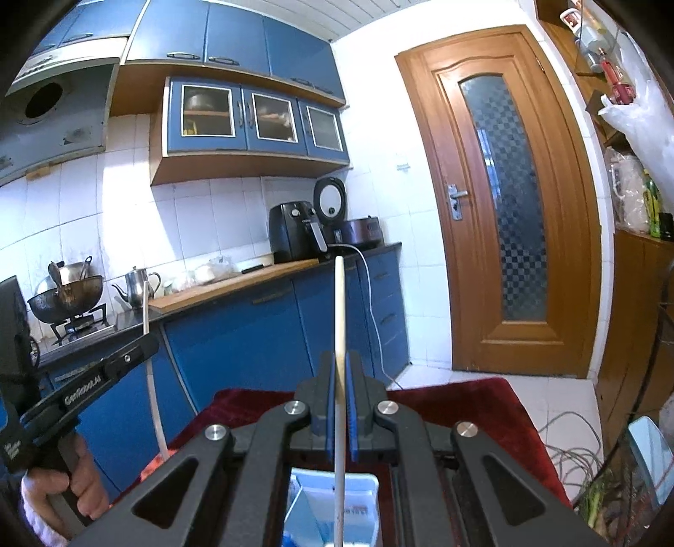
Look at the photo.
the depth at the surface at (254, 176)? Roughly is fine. 1.29 m
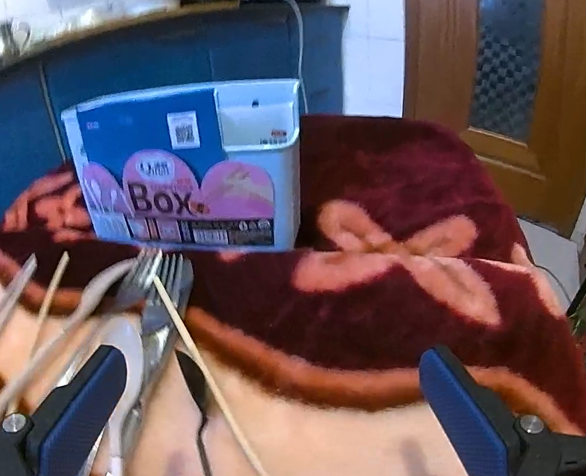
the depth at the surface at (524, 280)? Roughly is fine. 0.22 m
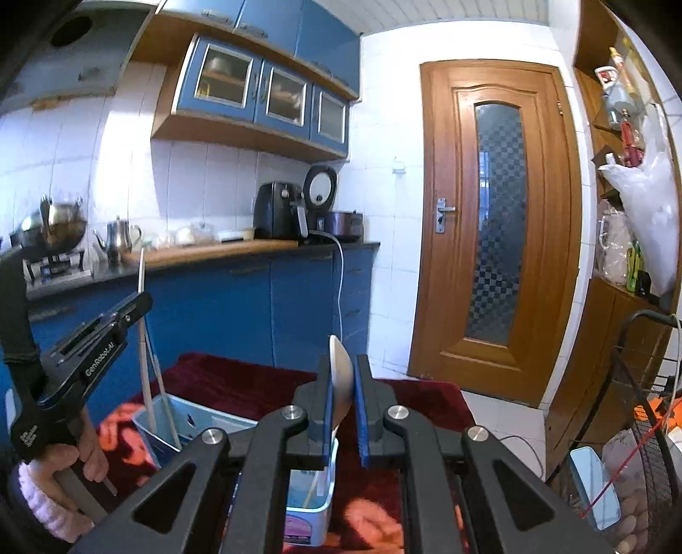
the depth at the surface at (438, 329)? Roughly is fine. 1.36 m
